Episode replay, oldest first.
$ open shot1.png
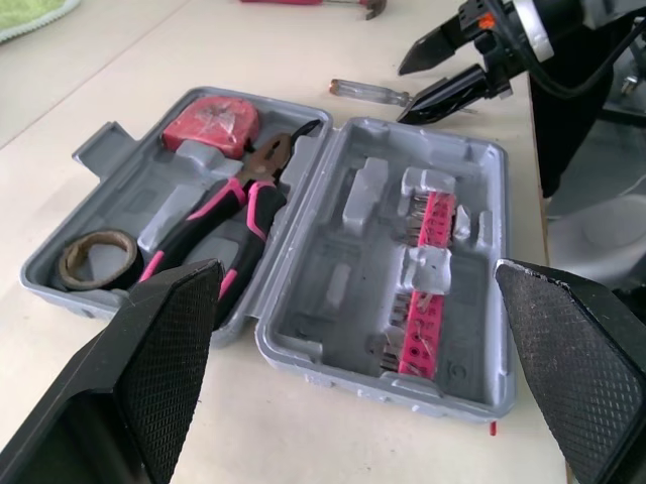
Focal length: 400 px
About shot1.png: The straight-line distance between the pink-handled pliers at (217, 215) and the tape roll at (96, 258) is 2.8 inches.
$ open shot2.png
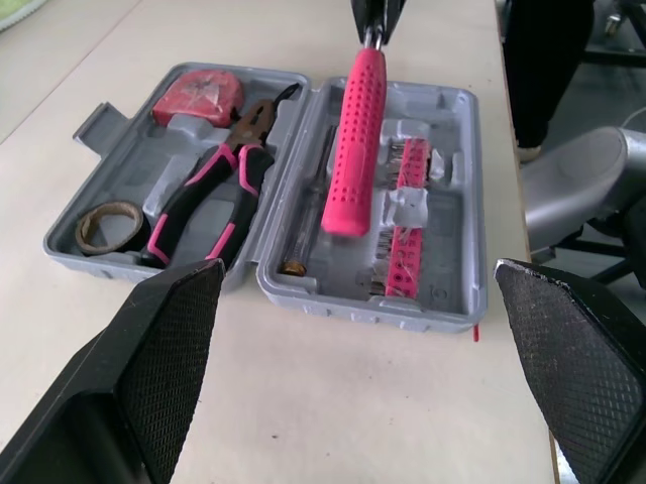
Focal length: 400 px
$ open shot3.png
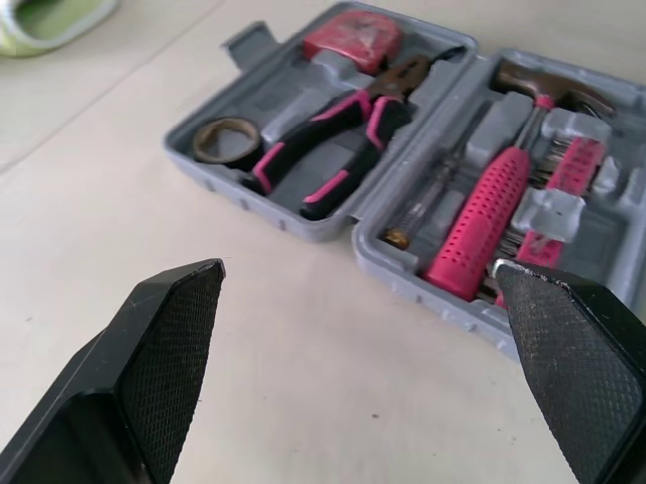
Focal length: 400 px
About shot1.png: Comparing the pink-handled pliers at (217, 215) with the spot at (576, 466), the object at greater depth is the pink-handled pliers at (217, 215).
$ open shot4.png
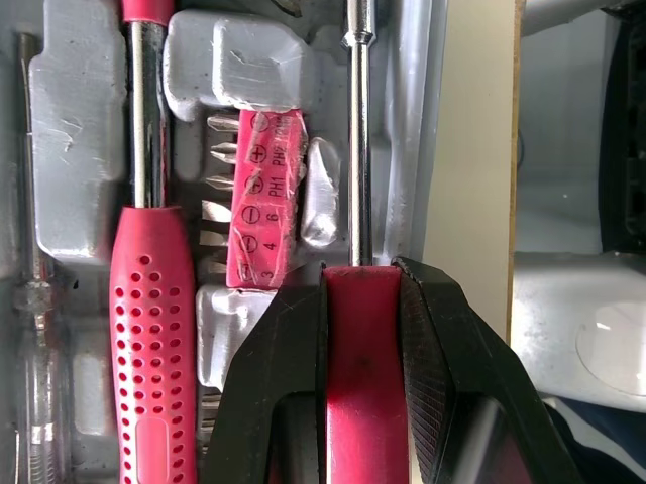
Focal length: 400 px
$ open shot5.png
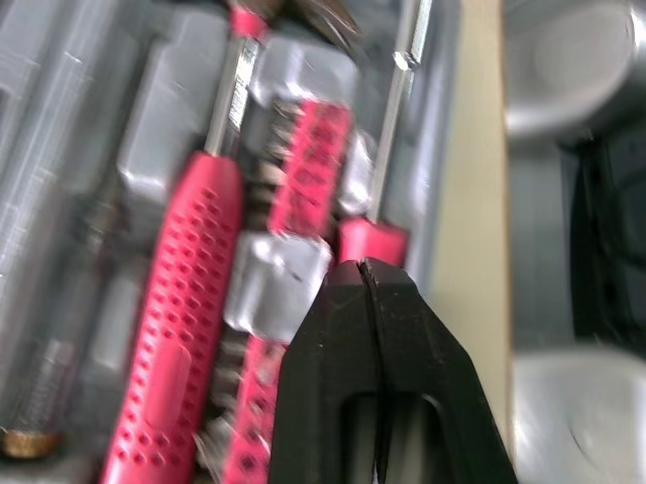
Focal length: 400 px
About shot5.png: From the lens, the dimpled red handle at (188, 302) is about 4.4 inches away.
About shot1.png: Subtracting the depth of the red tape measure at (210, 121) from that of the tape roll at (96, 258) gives -2.5 inches.
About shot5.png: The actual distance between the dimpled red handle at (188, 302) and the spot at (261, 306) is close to 0.8 inches.
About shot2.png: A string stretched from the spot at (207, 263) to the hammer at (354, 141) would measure 5.2 inches.
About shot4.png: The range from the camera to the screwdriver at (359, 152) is 4.0 inches.
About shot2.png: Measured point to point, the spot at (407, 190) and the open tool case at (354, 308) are 3.5 inches apart.
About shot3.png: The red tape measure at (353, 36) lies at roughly 11.0 inches from the camera.
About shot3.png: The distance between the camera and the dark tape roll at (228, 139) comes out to 9.6 inches.
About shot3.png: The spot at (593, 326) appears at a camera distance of 2.6 inches.
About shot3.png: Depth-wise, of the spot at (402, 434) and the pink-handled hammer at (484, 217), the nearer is the spot at (402, 434).
